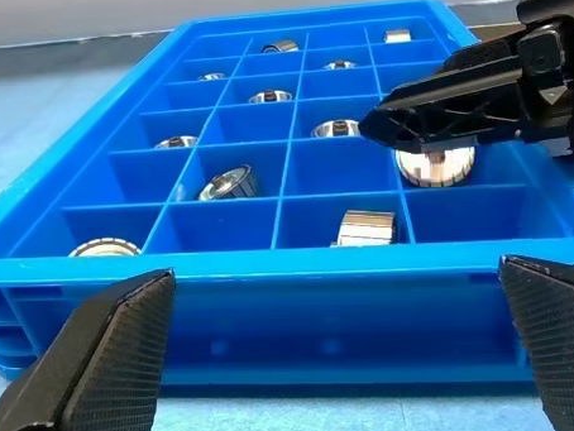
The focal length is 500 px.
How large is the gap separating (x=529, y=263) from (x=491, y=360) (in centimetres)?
8.0

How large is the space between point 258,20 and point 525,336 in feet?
1.321

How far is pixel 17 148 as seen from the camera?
404 millimetres

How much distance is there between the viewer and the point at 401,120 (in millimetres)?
191

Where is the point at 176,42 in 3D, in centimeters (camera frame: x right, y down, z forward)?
(-8.9, -14.0, 39.9)

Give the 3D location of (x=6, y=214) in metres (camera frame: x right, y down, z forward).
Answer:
(-0.110, -0.001, 0.196)

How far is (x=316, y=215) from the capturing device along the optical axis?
21.4cm

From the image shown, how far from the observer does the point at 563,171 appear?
0.173 meters

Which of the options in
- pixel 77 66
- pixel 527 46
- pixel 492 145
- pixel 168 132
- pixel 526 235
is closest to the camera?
pixel 527 46

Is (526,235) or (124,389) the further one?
(526,235)

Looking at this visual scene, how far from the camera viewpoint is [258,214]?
21.8cm

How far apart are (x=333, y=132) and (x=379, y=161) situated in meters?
0.043

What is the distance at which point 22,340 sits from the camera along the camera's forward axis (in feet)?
0.584

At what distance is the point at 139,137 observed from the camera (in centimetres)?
31.1

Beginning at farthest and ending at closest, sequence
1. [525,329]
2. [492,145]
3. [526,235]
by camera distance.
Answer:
[492,145], [526,235], [525,329]

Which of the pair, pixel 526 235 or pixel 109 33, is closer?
pixel 526 235

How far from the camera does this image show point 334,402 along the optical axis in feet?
0.567

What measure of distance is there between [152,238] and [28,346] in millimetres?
59

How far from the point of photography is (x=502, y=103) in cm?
16.6

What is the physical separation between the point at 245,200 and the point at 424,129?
0.261 feet

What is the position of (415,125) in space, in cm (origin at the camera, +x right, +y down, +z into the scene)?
(4.9, -3.4, 18.9)

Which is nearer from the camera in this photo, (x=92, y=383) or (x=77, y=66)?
(x=92, y=383)
